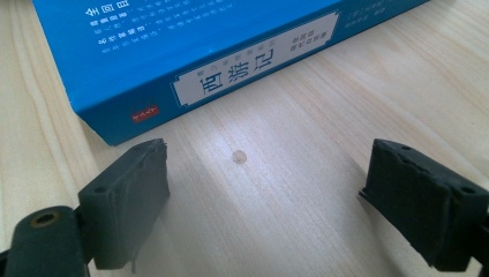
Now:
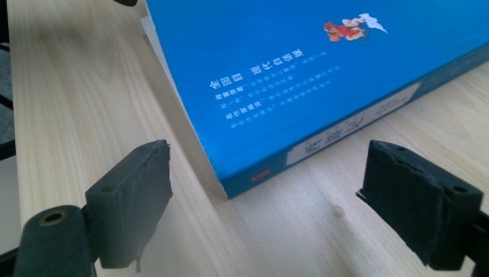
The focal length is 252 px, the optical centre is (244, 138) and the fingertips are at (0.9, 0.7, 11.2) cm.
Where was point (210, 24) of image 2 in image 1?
out of view
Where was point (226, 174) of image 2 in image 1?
[85, 105]
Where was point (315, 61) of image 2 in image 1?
out of view
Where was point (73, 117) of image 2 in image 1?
out of view
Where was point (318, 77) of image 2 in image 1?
[219, 1]
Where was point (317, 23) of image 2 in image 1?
out of view
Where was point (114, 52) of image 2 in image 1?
out of view
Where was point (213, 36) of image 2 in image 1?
out of view
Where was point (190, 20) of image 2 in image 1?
out of view
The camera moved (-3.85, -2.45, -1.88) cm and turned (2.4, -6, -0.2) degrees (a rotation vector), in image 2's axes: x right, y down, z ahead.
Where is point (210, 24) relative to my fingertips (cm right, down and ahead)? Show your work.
Same point in image 1: out of view, so can't triangulate
Depth by eye ≈ 15.3 cm
Right of the camera = (x - centre x) × depth / focal length = (210 - 244) × 15.3 / 252 = -2.1 cm
Down from the camera = (y - centre y) × depth / focal length = (24 - 138) × 15.3 / 252 = -6.9 cm
From the fingertips = (right, down, depth) - fingertips = (-2.1, -6.9, 15.3) - (0.9, 0.7, 11.2) = (-3.0, -7.6, 4.1) cm
Is that point where the fingertips would close? no
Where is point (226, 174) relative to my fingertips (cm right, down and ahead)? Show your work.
Same point in image 1: (85, 105)
Lens distortion: small
With the camera's turn undone = (85, 105) rotated by (-2.4, 6, 0.2) degrees = (120, 117)
Disparity in x = 120 - 226 = -106 px
Pixels from centre = 120 - 244 = -124 px
Depth = (focal length × move right - pixels from centre × move ahead) / disparity = (252 × (-3.85) - (-124) × (-1.88)) / (-106) = (-970.2 - 233.12) / (-106) = -1203.32 / (-106) = 11.4 cm
Right of the camera = (x - centre x) × depth / focal length = (226 - 244) × 11.4 / 252 = -0.8 cm
Down from the camera = (y - centre y) × depth / focal length = (174 - 138) × 11.4 / 252 = 1.6 cm
From the fingertips = (right, down, depth) - fingertips = (-0.8, 1.6, 11.4) - (0.9, 0.7, 11.2) = (-1.7, 0.9, 0.2) cm
Is that point where the fingertips would close? yes
